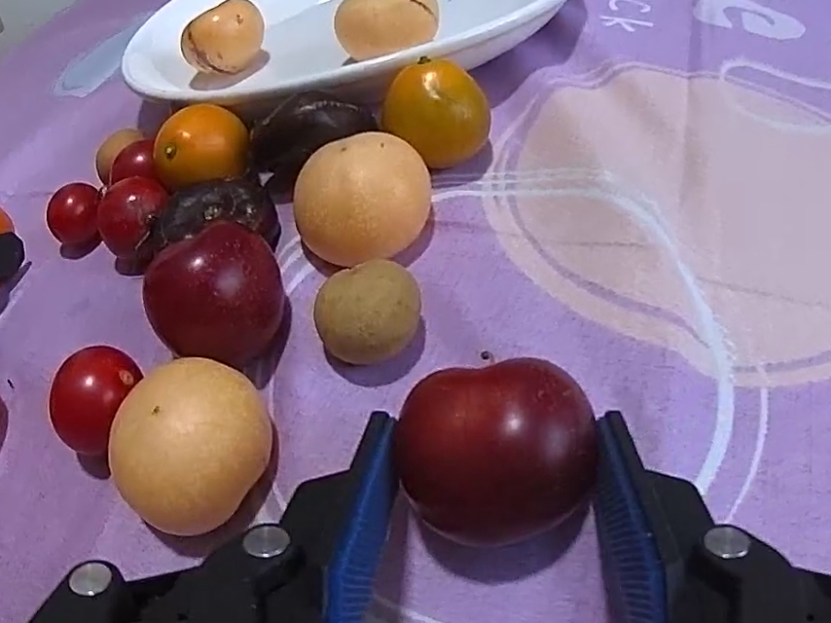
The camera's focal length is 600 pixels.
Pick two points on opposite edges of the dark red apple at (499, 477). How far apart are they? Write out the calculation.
True size ≈ 3.5 cm
Opposite edges: (483, 366), (509, 543)
Size in the image = √((509 − 483)² + (543 − 366)²) = 179 px
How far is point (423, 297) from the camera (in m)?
0.17
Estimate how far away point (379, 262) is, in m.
0.16
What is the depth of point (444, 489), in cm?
10.5
